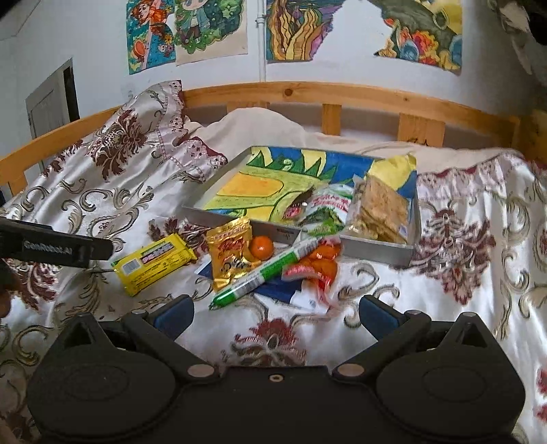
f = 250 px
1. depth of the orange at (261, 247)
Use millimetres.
330 millimetres
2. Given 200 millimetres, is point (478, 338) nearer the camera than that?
yes
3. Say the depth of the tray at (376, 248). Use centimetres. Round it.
29 centimetres
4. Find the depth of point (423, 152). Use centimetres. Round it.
46 centimetres
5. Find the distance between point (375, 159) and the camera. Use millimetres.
461 millimetres
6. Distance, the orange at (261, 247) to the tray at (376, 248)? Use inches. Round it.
6 inches
